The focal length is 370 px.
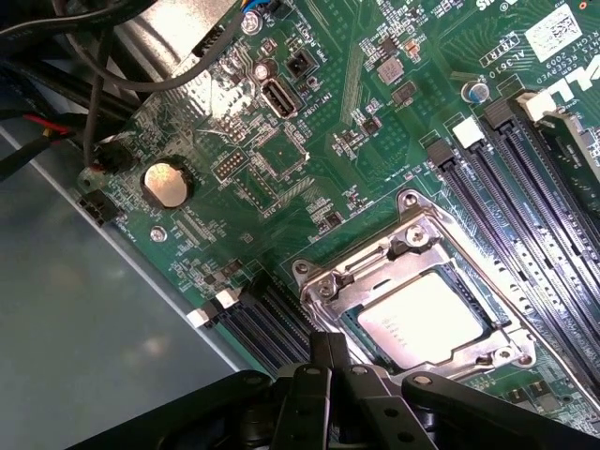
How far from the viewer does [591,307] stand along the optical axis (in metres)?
0.15

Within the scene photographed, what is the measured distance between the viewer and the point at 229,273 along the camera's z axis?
0.587 feet

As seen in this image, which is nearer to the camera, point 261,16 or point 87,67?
point 261,16

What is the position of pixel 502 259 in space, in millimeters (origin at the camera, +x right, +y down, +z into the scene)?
(82, 12, 148)

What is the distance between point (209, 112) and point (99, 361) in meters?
0.14

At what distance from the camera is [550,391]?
0.17 meters

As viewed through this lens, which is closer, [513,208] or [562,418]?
[513,208]

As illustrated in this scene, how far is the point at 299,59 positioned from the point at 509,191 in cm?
9.0

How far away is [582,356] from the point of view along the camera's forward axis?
0.16 m

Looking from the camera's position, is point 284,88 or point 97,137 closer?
point 284,88

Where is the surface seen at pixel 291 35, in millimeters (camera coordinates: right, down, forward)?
(-3, -69, 131)

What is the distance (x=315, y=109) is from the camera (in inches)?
5.52

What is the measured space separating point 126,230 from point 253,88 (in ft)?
0.31

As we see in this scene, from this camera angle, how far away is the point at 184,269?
0.18 metres

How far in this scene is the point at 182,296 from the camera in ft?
0.62

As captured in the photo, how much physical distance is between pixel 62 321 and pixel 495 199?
0.668 feet

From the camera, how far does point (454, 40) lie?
0.403 ft

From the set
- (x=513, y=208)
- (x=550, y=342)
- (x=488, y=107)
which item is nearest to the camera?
(x=488, y=107)

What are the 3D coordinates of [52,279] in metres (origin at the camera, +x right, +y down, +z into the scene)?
(-0.118, 0.024, 0.175)

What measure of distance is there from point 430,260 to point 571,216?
0.172 ft

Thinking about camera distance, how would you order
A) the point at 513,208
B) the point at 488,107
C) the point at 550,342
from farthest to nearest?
1. the point at 550,342
2. the point at 513,208
3. the point at 488,107

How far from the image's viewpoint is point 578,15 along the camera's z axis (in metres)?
0.11

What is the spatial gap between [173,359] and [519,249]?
0.16 meters
